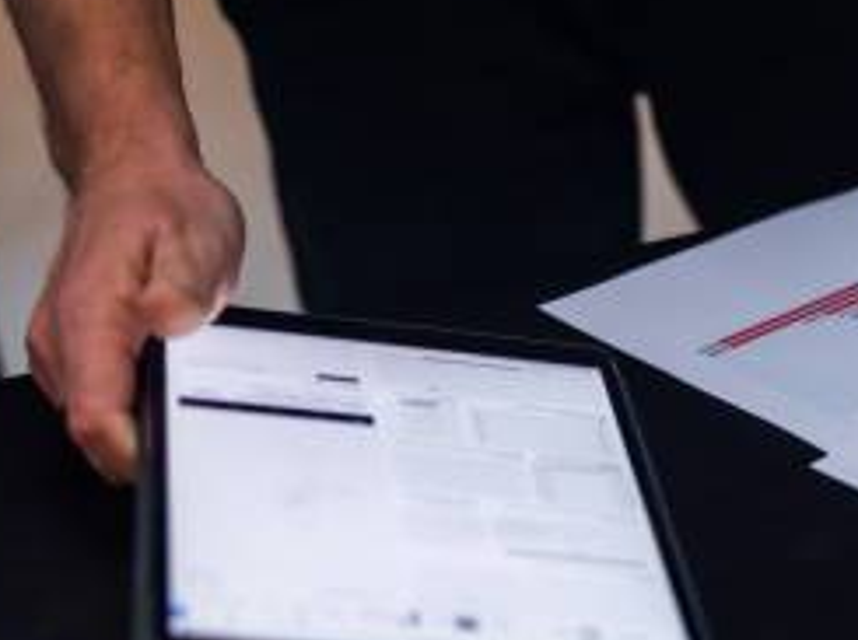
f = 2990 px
Operator: I'd like the distance from the camera to the digital tablet located at x=411, y=529. In cm, please.
Robot: ~98.5 cm
